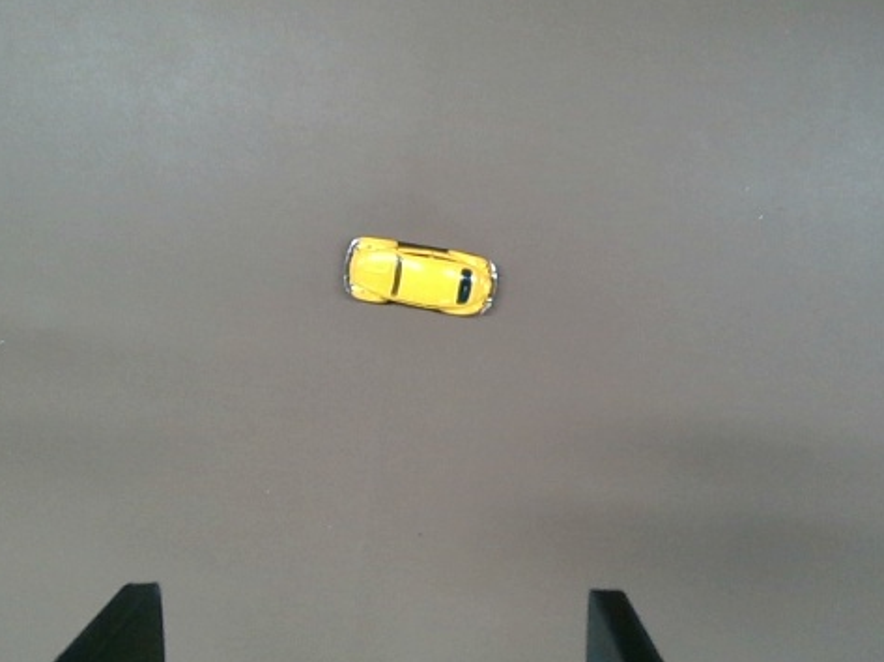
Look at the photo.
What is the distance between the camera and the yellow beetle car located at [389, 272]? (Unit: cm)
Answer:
52.3
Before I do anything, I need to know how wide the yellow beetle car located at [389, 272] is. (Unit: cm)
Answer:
4.4
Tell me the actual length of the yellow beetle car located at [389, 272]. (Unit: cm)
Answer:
11.3
